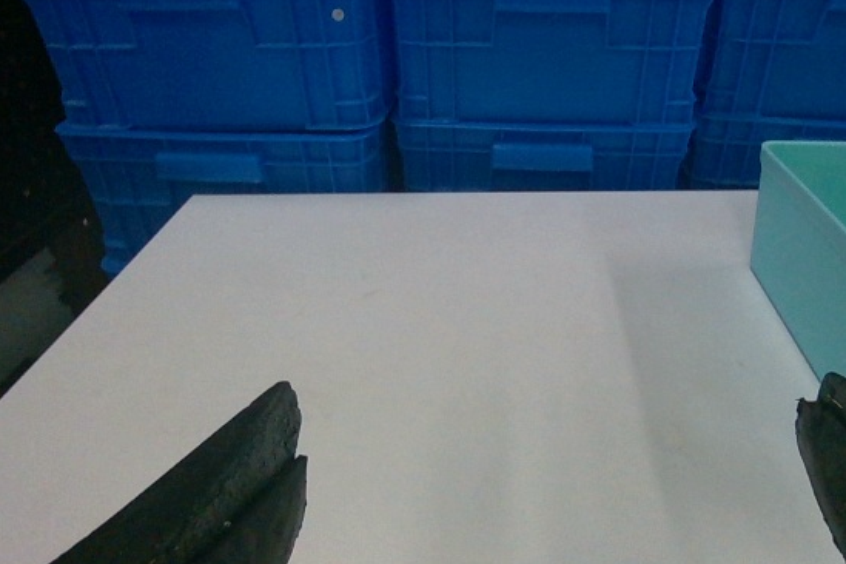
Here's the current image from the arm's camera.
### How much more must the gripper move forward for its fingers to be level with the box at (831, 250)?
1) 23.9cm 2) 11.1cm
1)

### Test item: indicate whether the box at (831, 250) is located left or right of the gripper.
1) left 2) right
2)

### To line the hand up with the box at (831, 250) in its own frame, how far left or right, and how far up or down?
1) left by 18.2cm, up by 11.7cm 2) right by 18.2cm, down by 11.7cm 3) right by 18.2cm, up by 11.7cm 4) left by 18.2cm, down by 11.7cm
2)

